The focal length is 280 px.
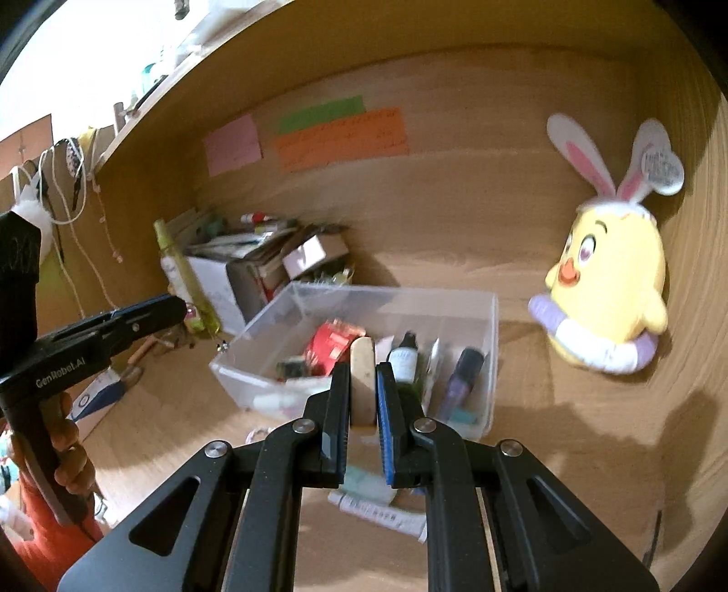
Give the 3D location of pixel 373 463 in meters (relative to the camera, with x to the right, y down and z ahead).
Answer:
(0.013, 0.142, 0.219)

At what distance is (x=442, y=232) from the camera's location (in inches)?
14.42

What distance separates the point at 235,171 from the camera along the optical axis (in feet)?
1.44

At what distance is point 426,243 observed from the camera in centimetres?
38.6

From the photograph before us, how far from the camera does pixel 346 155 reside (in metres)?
0.36

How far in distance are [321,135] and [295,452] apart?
40.0 cm

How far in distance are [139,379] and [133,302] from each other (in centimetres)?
14.7

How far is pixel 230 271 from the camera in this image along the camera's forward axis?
355 millimetres

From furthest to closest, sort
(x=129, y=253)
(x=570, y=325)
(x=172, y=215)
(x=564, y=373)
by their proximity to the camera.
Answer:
(x=172, y=215)
(x=129, y=253)
(x=564, y=373)
(x=570, y=325)

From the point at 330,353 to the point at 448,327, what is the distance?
0.14 meters

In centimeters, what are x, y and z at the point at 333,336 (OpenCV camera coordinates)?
(-3.1, 4.1, 33.5)

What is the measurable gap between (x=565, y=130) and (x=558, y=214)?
112 mm

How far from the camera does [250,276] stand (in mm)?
394

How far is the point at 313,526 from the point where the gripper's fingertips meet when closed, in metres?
0.16

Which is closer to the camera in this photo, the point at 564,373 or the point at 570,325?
the point at 570,325

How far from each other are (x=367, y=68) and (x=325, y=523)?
0.49 m

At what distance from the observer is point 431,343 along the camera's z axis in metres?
0.33

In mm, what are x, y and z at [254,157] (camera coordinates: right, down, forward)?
(-178, -246, 409)

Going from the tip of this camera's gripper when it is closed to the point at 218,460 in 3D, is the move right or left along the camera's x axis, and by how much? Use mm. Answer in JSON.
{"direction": "left", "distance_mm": 37}

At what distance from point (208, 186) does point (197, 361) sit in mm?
349

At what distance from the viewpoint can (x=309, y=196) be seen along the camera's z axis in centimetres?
41.7

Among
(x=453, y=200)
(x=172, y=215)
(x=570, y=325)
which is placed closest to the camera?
(x=570, y=325)

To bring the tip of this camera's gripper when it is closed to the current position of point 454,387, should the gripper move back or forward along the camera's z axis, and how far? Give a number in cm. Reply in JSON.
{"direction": "forward", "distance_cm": 11.5}

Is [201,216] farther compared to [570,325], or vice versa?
[201,216]

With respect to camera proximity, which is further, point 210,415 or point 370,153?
point 370,153

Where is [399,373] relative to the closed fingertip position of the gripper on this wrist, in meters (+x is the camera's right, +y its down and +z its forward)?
(0.035, 0.027, 0.116)

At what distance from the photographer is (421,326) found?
1.068ft
